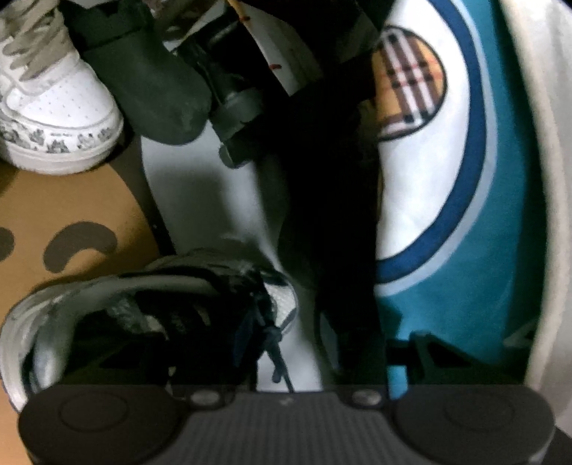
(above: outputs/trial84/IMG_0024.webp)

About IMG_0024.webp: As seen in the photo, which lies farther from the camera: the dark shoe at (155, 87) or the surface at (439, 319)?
The dark shoe at (155, 87).
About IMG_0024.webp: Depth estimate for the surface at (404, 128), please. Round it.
9 centimetres.
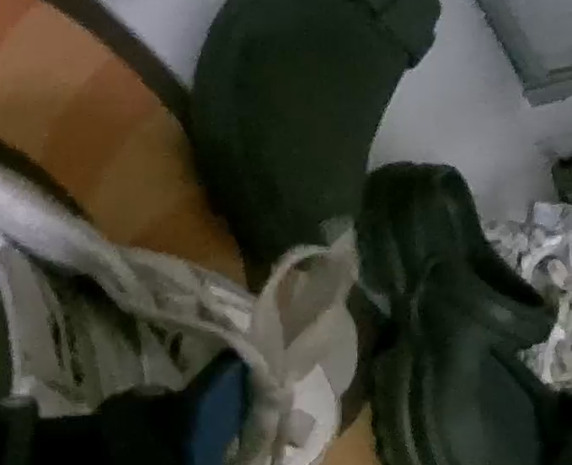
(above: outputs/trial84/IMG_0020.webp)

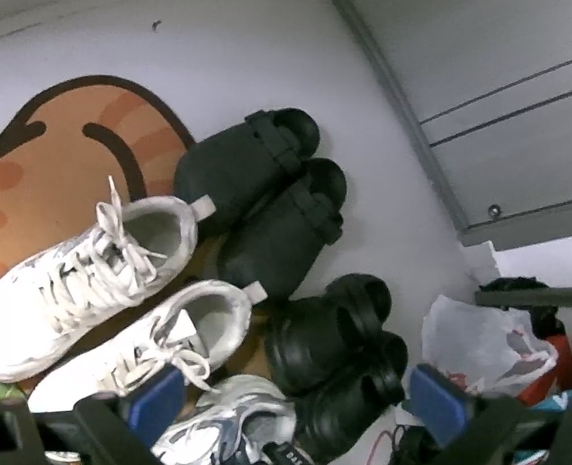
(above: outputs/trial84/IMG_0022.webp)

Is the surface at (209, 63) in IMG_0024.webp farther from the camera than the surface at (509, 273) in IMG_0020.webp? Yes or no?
No.
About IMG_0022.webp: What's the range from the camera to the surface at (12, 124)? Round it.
41 centimetres.
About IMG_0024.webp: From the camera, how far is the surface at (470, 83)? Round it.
8 centimetres.
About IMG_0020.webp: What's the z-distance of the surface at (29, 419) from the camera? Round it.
9 centimetres.
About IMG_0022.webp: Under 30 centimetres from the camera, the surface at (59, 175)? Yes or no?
No.
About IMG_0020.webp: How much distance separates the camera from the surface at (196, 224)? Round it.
31 centimetres.
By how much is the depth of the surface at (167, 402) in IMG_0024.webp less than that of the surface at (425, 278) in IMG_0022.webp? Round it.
76 centimetres.
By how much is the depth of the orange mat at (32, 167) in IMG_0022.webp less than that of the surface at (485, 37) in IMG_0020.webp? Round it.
31 centimetres.
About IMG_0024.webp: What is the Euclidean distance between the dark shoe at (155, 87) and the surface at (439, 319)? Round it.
28 centimetres.
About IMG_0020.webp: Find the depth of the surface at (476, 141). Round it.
63 centimetres.
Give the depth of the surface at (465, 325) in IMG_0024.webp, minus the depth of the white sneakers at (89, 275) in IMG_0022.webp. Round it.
-24 centimetres.
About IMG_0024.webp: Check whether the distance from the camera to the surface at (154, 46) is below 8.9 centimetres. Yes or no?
No.
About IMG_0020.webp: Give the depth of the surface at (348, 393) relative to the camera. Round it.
38 centimetres.
